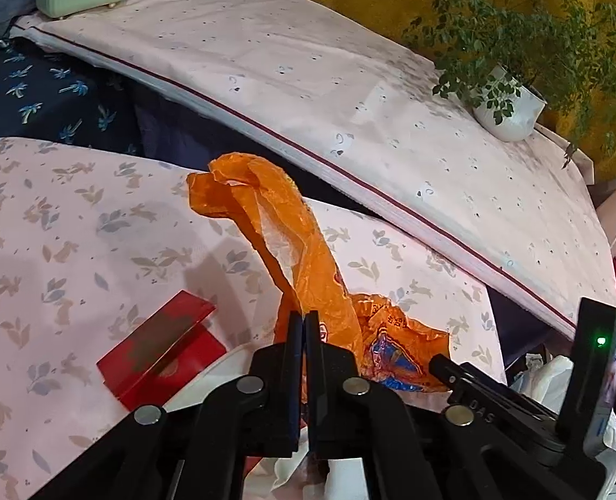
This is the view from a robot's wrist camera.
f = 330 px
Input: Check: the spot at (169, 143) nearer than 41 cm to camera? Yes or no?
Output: no
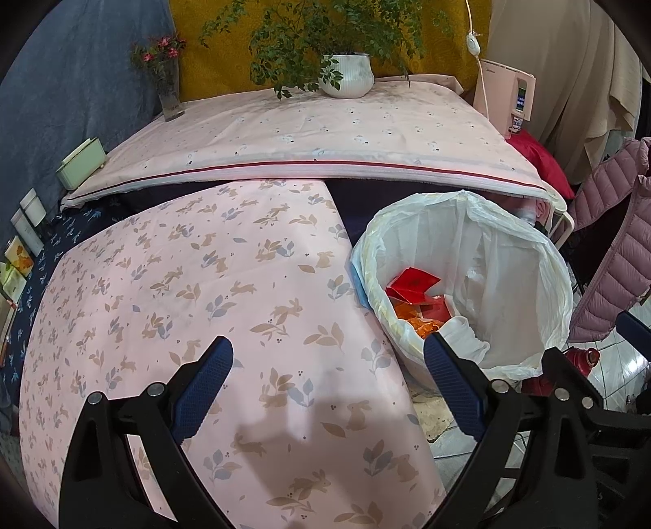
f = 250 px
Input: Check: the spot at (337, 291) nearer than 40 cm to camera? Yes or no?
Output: yes
